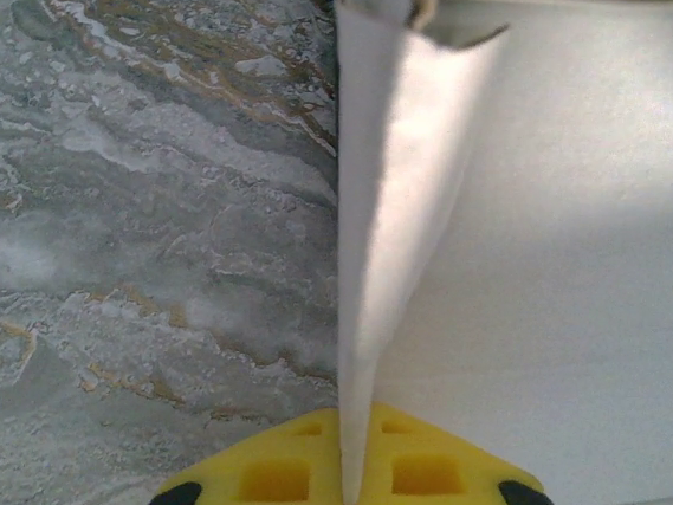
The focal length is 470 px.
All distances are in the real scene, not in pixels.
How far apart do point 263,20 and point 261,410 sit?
0.128m

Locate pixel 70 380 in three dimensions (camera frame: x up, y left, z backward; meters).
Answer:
(-0.031, 0.065, -0.113)

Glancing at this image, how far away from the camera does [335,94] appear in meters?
0.163

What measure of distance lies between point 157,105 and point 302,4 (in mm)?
68

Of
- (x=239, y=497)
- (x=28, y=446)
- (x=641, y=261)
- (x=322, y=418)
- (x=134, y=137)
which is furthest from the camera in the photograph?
(x=641, y=261)

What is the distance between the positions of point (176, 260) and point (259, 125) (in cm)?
5.1

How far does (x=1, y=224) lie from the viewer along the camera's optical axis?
0.386ft

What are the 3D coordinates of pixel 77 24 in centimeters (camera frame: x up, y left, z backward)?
(6.9, 7.8, -13.9)

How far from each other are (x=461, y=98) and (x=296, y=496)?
4.99 inches

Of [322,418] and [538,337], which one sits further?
[538,337]

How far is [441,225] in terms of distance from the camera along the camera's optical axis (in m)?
0.145

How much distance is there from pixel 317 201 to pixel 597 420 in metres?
0.113

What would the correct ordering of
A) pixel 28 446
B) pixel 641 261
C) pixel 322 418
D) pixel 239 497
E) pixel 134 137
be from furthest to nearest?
pixel 641 261 > pixel 134 137 > pixel 28 446 > pixel 322 418 > pixel 239 497

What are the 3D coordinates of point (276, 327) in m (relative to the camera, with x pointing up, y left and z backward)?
(-0.021, 0.017, -0.132)

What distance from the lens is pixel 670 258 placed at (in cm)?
15.7

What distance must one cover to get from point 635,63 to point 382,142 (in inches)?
4.19

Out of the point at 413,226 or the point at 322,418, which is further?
the point at 413,226

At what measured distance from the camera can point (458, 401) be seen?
138 mm

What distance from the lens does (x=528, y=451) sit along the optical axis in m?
0.139

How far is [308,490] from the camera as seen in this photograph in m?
0.066

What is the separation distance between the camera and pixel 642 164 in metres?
0.161

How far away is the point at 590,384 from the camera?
0.147 m
